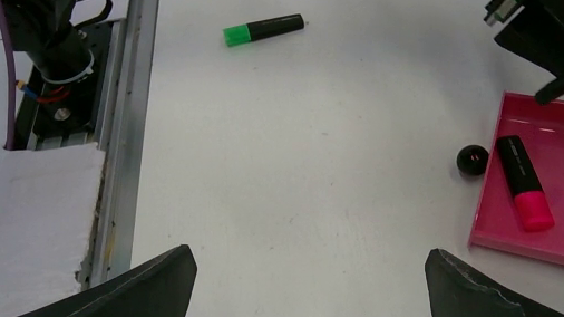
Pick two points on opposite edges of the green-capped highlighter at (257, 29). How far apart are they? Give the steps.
True size ≈ 10.4 cm
Edge pixels: (224, 38), (302, 19)
Apparent size = √((302 - 224)² + (38 - 19)²) = 80 px
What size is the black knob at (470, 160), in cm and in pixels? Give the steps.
True size ≈ 2.8 cm
Edge pixels: (456, 160), (487, 160)
Apparent size = 487 - 456 = 31 px
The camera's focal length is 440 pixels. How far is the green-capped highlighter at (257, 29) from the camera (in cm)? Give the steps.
Distance from the camera = focal length · true size / apparent size = 440 · 10.4 / 80 = 57.2 cm
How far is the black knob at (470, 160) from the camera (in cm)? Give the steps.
Distance from the camera = focal length · true size / apparent size = 440 · 2.8 / 31 = 39.7 cm
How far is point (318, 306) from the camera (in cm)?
37.4
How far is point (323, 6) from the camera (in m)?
0.60
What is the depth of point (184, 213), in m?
0.43
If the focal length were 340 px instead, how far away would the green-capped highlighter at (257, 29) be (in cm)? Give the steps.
Distance from the camera = focal length · true size / apparent size = 340 · 10.4 / 80 = 44.2 cm
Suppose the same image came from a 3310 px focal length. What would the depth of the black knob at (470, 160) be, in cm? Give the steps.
Distance from the camera = focal length · true size / apparent size = 3310 · 2.8 / 31 = 299.0 cm
